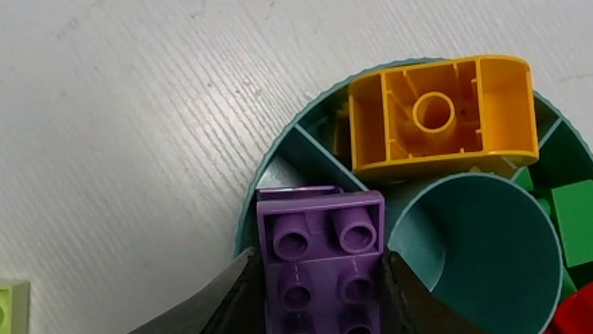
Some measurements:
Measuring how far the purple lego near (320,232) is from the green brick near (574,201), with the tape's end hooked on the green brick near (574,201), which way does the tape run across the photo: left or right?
left
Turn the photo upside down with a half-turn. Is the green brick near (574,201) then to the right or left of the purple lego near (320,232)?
left
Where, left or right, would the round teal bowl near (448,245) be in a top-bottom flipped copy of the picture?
right
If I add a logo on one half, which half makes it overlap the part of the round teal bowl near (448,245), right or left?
right
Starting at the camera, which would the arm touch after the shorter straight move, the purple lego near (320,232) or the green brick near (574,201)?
the purple lego
